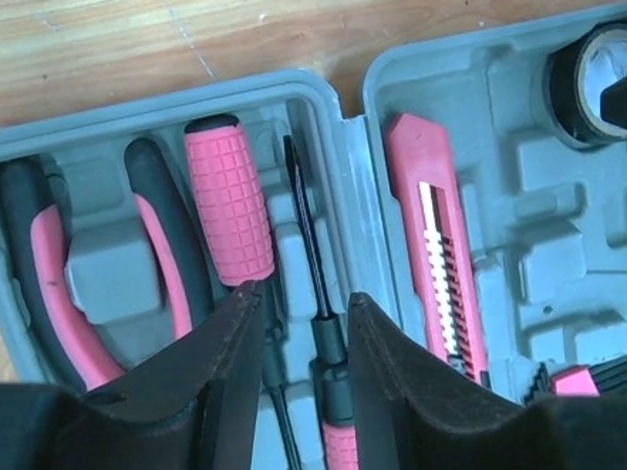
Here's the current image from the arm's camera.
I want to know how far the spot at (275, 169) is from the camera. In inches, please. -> 7.7
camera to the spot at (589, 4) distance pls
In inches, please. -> 8.5
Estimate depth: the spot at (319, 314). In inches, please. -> 8.0
